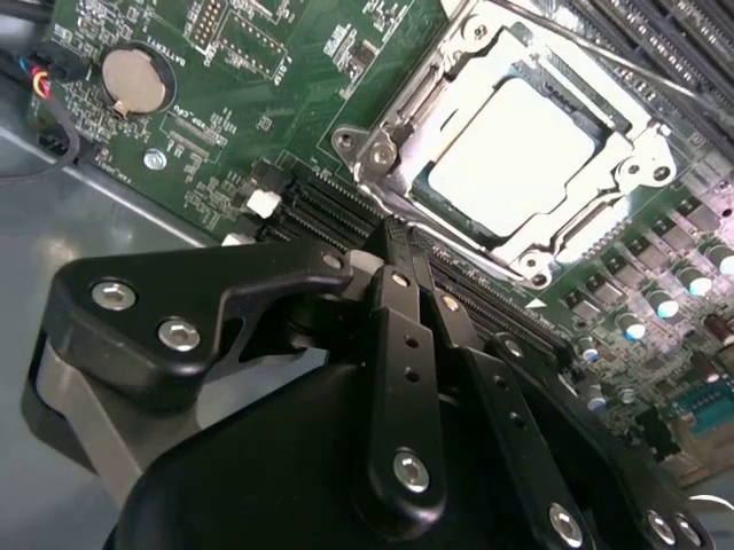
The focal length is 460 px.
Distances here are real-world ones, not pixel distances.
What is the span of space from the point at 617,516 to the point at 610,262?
4.66 inches

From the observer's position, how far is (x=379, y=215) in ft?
0.56

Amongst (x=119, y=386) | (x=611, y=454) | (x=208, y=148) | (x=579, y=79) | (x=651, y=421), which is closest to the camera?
(x=119, y=386)

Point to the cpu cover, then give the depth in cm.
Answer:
(642, 142), 14.8 cm

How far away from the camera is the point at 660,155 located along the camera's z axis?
0.15 meters

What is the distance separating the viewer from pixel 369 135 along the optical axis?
0.15m

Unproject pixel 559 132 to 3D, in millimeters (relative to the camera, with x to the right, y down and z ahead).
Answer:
(61, -44, 142)

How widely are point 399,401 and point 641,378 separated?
0.18m

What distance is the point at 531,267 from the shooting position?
172 mm

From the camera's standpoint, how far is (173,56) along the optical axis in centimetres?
14.5

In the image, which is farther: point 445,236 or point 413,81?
point 445,236

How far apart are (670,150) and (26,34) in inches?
8.82

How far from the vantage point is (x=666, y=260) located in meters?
0.17

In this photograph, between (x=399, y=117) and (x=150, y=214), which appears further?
(x=150, y=214)

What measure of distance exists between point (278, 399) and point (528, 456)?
0.04 metres

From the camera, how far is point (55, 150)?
0.514 feet

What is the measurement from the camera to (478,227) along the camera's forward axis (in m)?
0.17

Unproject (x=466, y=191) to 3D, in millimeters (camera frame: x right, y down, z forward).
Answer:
(35, -28, 155)
